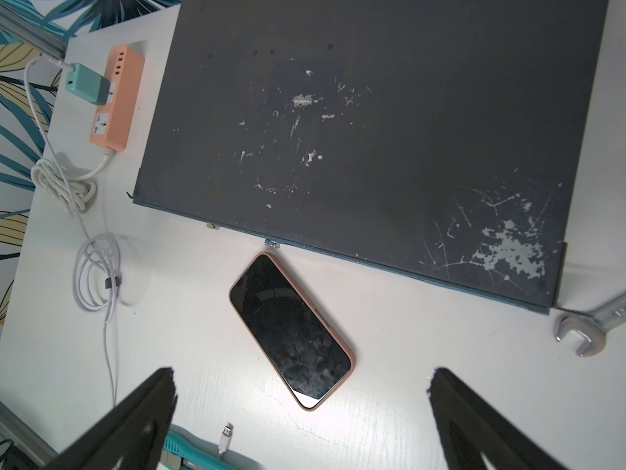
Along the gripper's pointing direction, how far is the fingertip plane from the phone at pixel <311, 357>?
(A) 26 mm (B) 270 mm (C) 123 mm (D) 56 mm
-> (C) 123 mm
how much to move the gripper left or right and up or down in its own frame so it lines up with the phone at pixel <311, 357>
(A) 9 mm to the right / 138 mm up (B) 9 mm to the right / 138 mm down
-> (B) 9 mm to the right / 138 mm down
